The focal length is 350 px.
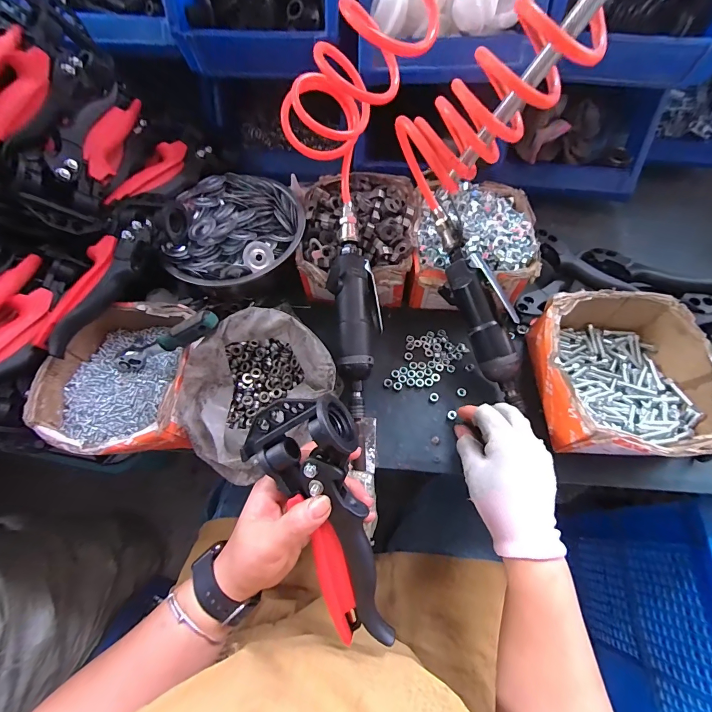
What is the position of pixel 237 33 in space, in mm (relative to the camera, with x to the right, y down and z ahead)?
(-141, -384, 418)

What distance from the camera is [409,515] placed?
20.99 inches

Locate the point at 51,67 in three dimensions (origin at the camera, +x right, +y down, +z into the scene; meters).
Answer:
(-0.328, -0.311, 0.379)

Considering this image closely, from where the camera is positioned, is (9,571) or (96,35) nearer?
(96,35)

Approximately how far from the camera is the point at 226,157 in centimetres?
49.6

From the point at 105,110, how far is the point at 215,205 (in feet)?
0.553

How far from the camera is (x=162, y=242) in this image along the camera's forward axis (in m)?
0.400

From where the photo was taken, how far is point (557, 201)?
549 millimetres

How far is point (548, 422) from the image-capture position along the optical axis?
0.381 metres

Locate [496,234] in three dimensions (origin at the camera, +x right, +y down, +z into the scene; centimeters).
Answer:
(16.8, -14.5, 42.0)

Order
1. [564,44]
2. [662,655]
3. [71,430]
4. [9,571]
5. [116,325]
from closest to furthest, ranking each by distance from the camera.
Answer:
1. [564,44]
2. [71,430]
3. [116,325]
4. [662,655]
5. [9,571]

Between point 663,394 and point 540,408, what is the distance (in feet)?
0.405

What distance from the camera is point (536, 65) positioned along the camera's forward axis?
271 millimetres

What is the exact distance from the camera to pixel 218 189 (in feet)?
1.508

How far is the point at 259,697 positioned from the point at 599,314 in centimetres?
47.4

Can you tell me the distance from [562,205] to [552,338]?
30.9 centimetres

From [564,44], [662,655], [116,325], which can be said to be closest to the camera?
[564,44]

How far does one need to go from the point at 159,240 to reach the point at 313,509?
338mm

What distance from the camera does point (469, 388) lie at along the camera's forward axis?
412 mm

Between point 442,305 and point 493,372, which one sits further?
point 442,305

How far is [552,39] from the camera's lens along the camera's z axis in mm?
255

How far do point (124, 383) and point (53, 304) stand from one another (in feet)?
0.367
